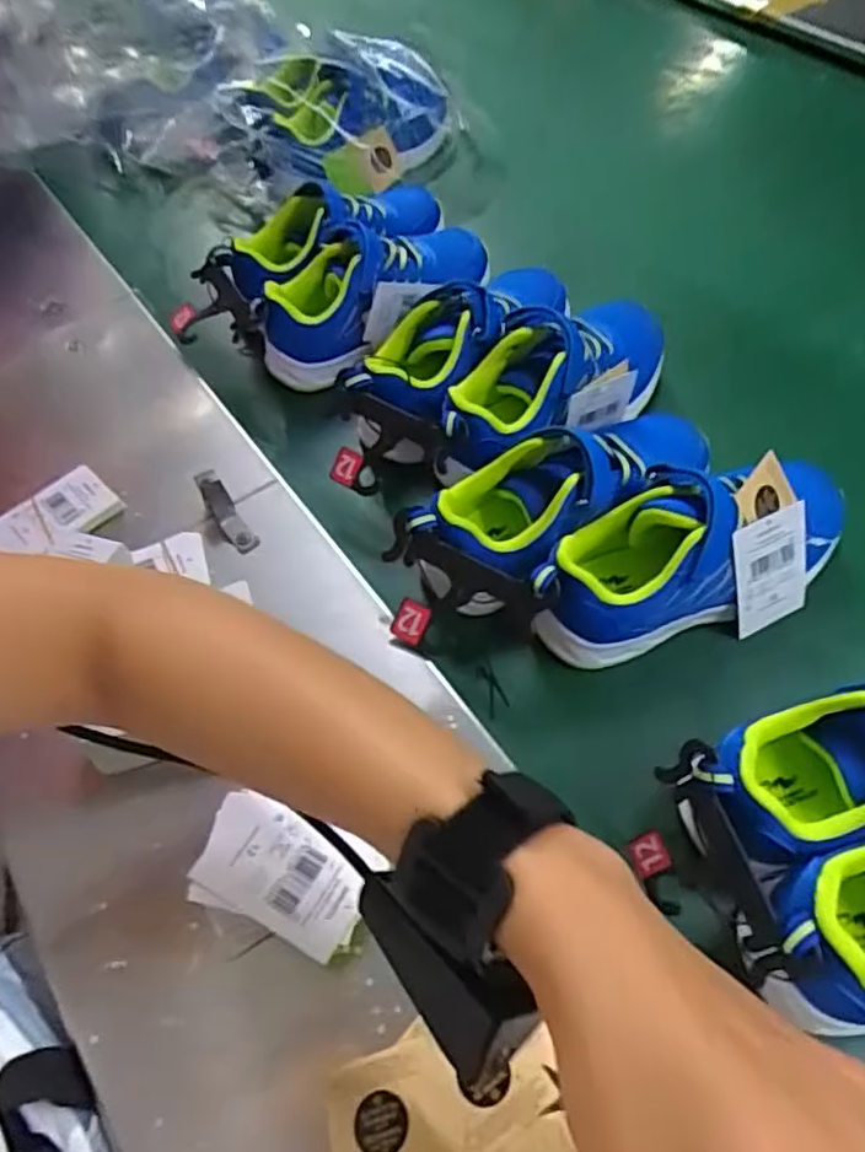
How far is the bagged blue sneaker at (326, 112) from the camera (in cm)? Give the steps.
Edges: (227, 91), (448, 92)
Real size across the line of sight ~ 20.6 cm
Size in the image = sqrt((448 - 227)**2 + (92 - 91)**2) = 221 px
Focal length ~ 770 px
Depth = focal length * real size / size in the image = 770 * 20.6 / 221 = 71.8 cm
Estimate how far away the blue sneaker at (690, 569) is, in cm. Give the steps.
Edges: (534, 633), (835, 483)
Real size across the line of sight ~ 20.1 cm
Size in the image = sqrt((835 - 534)**2 + (633 - 483)**2) = 336 px
Depth = focal length * real size / size in the image = 770 * 20.1 / 336 = 46.1 cm
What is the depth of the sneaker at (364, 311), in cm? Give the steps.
Edges: (266, 370), (468, 230)
Real size across the line of sight ~ 19.4 cm
Size in the image = sqrt((468 - 266)**2 + (370 - 230)**2) = 246 px
Depth = focal length * real size / size in the image = 770 * 19.4 / 246 = 60.7 cm
